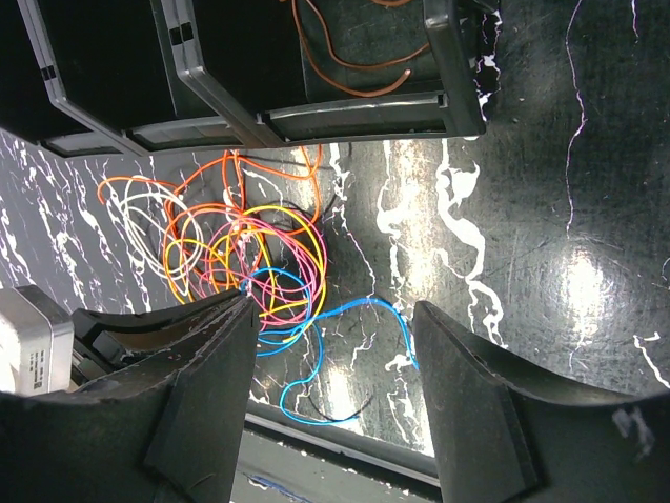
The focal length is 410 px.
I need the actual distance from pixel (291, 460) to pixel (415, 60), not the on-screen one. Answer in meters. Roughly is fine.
0.35 meters

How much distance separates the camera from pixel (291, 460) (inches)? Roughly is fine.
15 inches

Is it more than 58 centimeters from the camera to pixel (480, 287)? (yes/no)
no

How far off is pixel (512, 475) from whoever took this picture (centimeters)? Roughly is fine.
6 centimeters

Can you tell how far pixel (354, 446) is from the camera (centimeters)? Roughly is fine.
34 centimeters

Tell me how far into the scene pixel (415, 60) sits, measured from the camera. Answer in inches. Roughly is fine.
8 inches

